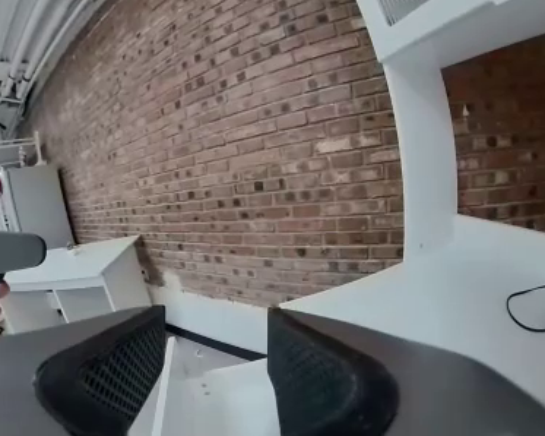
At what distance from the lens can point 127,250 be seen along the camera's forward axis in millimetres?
1089

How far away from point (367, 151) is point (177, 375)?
84.1 centimetres

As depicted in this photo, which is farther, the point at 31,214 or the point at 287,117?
the point at 31,214

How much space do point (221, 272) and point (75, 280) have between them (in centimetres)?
71.8

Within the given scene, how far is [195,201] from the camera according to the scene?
105.9cm

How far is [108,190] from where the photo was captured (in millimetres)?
1305

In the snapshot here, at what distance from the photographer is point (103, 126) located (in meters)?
1.157

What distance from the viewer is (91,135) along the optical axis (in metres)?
1.228

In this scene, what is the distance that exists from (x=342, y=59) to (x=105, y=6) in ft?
5.494

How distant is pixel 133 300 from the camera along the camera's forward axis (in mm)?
1056

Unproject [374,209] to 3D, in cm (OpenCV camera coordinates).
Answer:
(37.2, -2.5, 81.1)

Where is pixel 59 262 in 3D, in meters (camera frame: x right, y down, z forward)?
(-1.169, 0.286, 0.869)

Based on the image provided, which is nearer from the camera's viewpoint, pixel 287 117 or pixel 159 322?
pixel 159 322

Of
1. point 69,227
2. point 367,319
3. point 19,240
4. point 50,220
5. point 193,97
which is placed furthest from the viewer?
point 69,227

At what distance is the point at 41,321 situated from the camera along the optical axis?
94.8 centimetres

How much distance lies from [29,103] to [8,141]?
951 millimetres

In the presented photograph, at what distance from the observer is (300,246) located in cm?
94.2

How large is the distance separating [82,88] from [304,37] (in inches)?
66.38

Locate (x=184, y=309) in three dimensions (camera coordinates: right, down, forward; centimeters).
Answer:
(-53.8, 60.4, 130.3)

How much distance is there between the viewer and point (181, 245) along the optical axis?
1175 millimetres

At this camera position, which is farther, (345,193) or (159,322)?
(345,193)

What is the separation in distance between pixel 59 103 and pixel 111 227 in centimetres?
140.6

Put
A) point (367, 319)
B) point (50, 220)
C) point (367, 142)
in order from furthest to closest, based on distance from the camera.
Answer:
point (50, 220)
point (367, 142)
point (367, 319)
